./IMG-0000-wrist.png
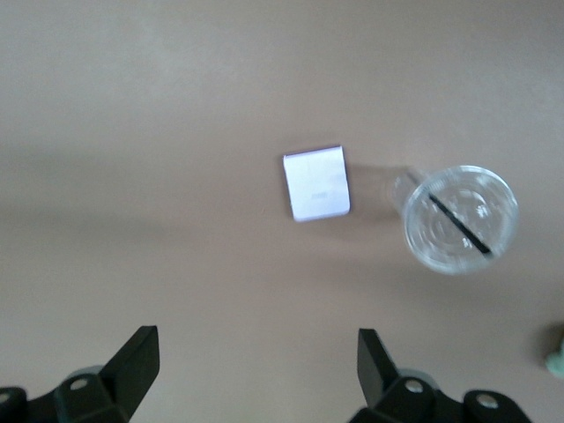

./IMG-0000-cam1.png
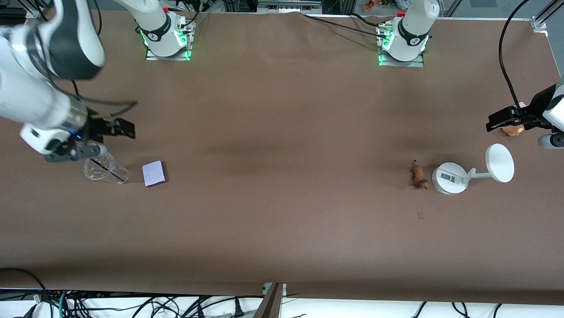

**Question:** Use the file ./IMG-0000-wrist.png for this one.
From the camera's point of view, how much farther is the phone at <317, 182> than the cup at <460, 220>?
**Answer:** 127 mm

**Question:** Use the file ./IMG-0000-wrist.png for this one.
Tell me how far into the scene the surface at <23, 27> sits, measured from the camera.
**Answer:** 419 mm

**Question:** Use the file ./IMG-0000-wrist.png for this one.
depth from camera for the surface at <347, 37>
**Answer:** 402 mm

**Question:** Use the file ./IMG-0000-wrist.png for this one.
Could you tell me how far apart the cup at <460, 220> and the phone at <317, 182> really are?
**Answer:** 180 mm

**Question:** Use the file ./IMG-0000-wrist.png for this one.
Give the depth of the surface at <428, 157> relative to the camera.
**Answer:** 432 mm

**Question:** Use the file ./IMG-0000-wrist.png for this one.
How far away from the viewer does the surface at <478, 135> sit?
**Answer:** 421 mm

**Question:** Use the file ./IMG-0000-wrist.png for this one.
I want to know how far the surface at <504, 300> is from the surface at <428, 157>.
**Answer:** 236 mm

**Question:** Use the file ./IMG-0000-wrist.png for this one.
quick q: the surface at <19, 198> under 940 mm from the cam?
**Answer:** Yes

